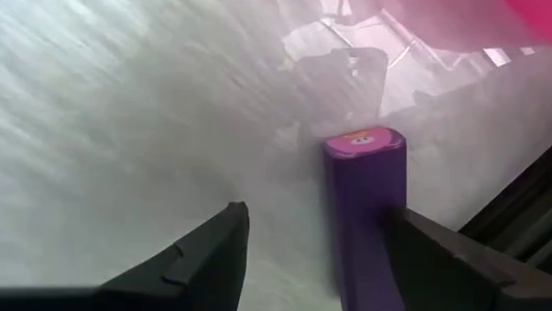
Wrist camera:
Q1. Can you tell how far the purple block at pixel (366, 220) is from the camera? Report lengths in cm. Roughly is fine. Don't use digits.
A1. eleven centimetres

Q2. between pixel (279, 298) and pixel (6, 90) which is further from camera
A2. pixel (279, 298)

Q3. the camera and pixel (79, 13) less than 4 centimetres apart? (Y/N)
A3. N

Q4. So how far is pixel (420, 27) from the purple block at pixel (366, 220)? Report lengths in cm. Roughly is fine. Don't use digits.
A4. six centimetres

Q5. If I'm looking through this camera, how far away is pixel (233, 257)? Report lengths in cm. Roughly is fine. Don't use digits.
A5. eight centimetres

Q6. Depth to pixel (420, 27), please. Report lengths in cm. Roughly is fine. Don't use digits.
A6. ten centimetres

